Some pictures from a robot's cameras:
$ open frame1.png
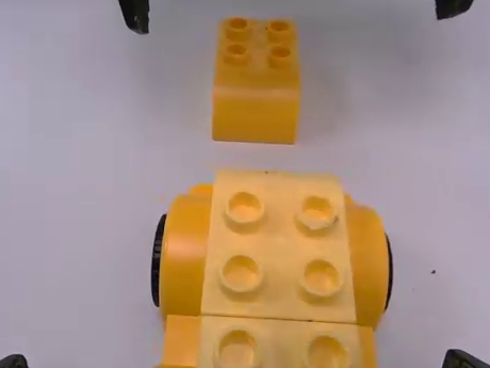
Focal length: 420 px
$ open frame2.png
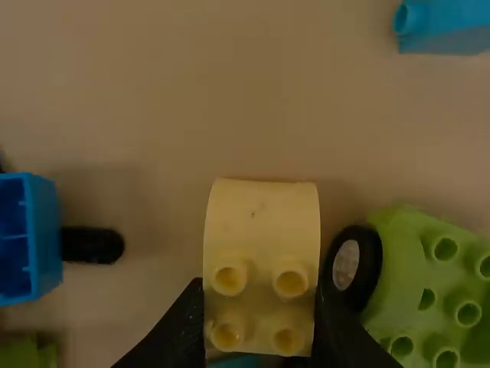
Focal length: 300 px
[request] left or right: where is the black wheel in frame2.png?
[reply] right
